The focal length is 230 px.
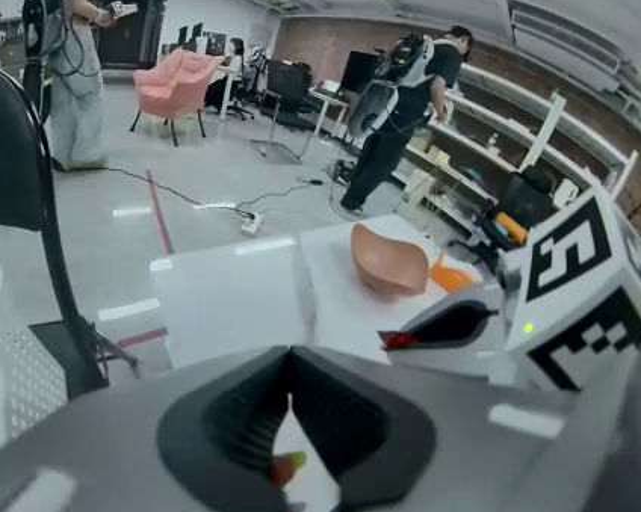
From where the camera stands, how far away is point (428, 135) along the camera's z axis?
2.65 metres

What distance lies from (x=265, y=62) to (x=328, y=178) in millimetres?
2281

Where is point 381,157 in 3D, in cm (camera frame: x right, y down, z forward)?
(47.1, -72.1, 160.1)

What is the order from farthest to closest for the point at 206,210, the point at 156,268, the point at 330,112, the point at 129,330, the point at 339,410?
the point at 330,112 > the point at 206,210 > the point at 129,330 > the point at 156,268 > the point at 339,410

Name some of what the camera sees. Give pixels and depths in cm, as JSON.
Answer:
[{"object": "orange packet", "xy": [454, 277], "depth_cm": 68.8}]

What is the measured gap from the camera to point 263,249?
0.52m

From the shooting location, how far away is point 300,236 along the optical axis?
620 mm

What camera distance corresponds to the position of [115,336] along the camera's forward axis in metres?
0.56

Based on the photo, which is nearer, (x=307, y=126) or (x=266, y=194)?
(x=266, y=194)

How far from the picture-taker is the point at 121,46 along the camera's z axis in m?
2.73

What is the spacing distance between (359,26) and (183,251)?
5159 mm

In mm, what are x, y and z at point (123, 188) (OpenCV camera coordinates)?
(-1179, -395, 1026)

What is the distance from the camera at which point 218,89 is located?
2650mm

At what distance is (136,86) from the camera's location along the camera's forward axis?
1.29 m

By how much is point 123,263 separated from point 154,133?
1.73m

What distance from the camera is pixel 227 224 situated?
119.3 centimetres

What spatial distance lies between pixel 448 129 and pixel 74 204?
362.1 centimetres
